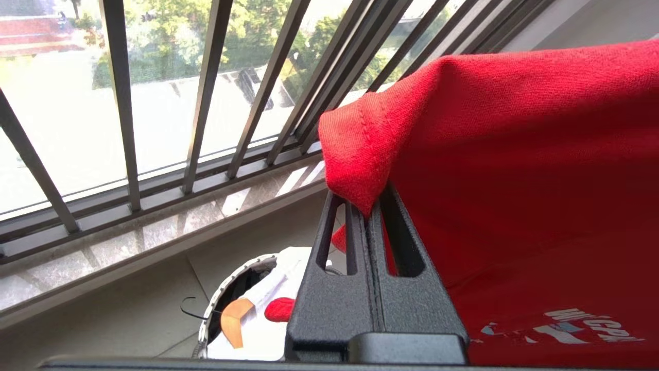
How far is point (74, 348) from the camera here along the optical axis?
0.859 metres

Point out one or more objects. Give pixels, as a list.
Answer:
- red garment (515, 155)
- laundry basket (208, 312)

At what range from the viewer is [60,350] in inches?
33.15

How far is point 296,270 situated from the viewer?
33.21 inches
